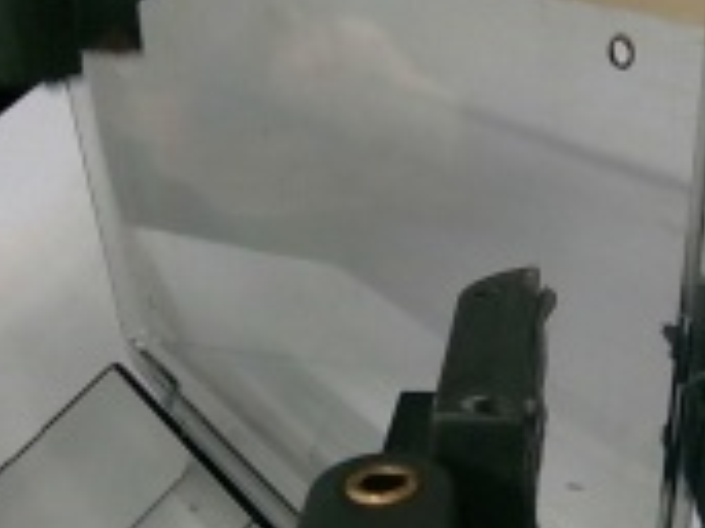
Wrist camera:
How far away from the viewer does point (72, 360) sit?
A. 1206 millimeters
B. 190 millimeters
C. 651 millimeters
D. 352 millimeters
D.
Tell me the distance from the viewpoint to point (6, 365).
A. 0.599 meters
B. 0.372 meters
B.
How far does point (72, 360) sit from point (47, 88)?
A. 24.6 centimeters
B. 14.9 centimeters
A.
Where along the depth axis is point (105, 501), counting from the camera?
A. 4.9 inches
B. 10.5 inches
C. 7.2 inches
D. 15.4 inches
B.
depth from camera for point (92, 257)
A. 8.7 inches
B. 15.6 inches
B.
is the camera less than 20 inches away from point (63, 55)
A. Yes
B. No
A.
